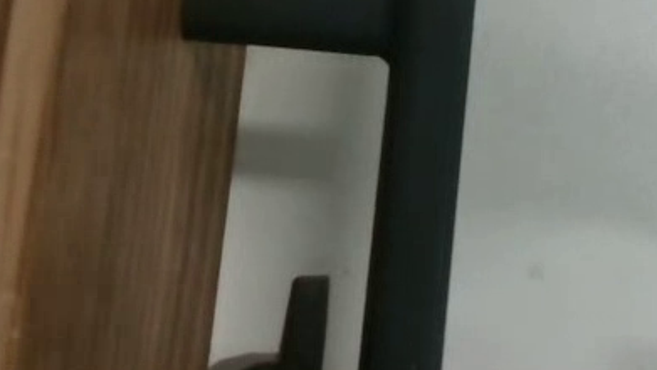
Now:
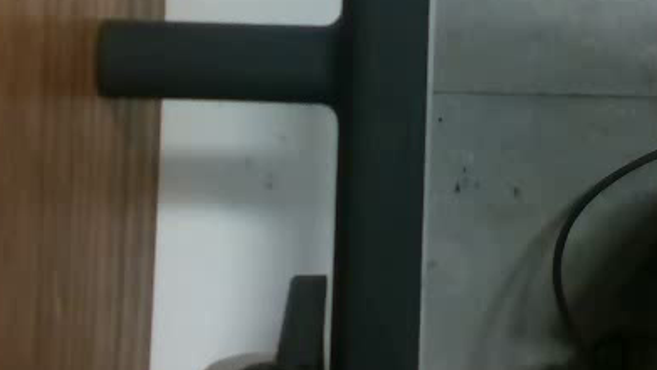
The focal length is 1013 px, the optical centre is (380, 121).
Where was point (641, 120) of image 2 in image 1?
out of view
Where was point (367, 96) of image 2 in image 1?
moved
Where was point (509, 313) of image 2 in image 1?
out of view
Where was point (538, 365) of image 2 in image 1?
out of view
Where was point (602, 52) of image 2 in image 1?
out of view
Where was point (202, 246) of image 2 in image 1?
out of view
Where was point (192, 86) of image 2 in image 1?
moved
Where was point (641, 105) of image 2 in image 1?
out of view
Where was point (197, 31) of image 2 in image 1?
moved
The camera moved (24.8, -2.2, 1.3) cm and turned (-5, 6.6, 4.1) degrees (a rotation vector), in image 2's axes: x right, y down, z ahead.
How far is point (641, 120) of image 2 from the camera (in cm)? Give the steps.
Match in image 1: out of view, so can't triangulate
Depth: about 81.1 cm
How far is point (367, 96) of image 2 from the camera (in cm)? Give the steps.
Match in image 1: it moved, so can't triangulate
Depth: about 14.1 cm
